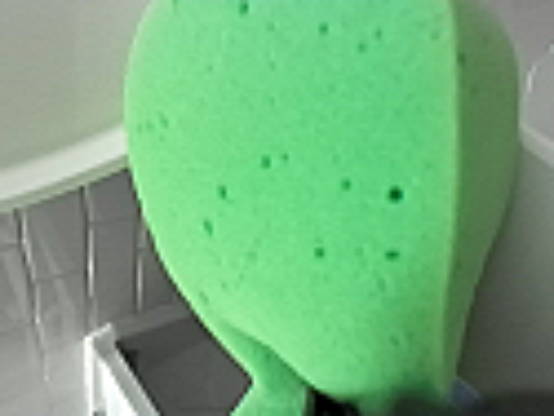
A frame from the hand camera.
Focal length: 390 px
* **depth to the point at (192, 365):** 84 cm
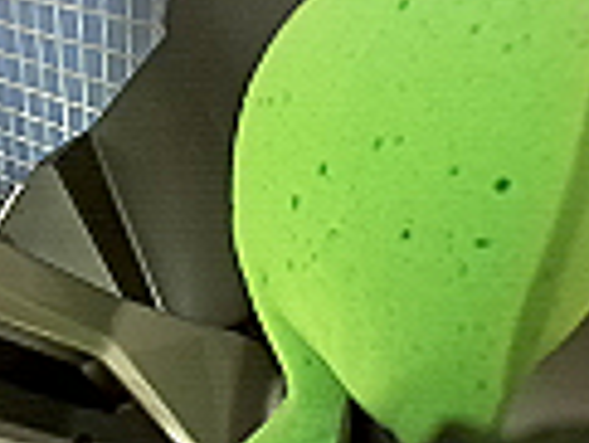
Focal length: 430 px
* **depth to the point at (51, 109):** 80 cm
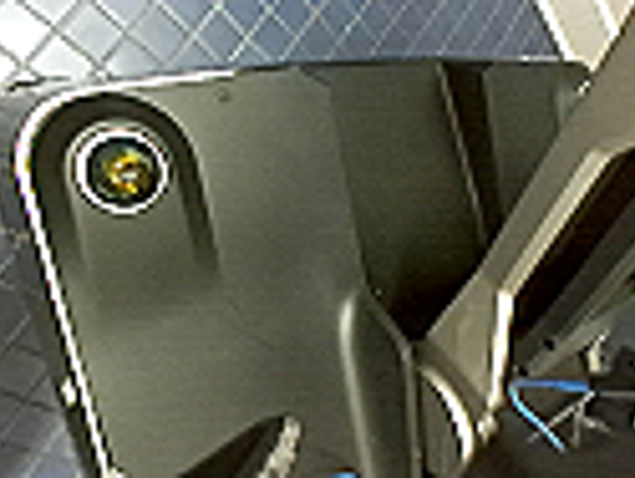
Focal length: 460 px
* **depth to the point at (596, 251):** 26 cm
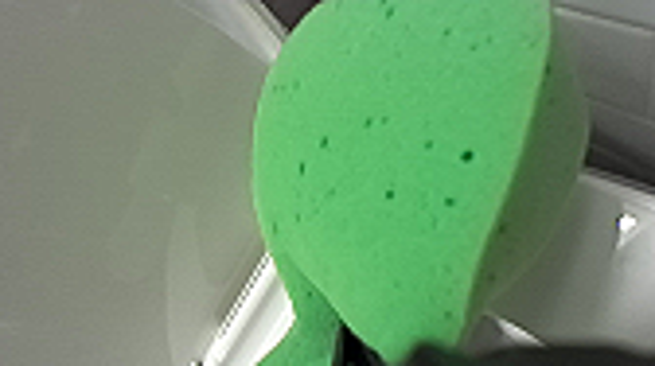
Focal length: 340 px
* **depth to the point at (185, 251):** 25 cm
